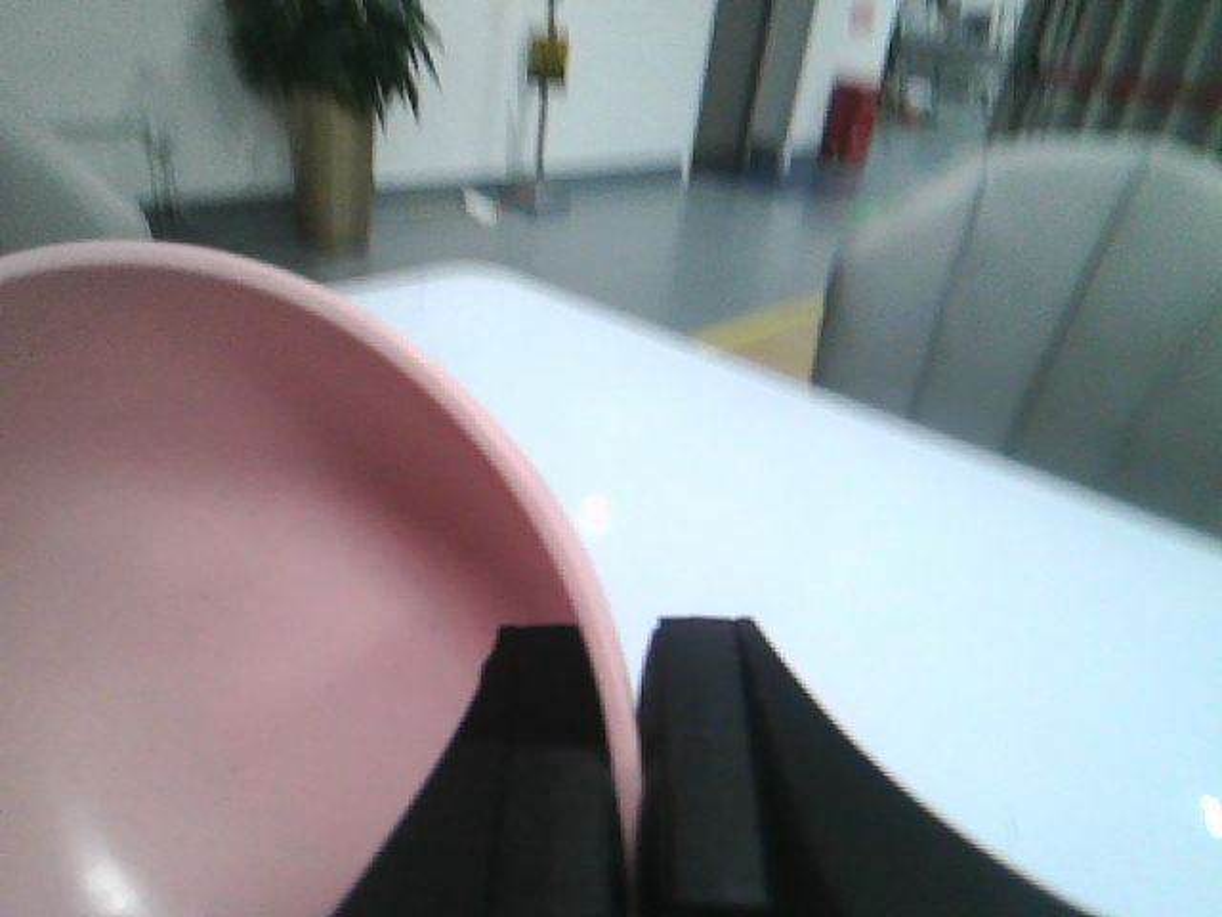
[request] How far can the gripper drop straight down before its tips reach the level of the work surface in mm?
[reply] 200
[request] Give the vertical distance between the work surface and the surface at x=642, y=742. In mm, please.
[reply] 211
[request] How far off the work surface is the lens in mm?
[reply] 282
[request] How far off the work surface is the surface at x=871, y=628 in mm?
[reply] 0
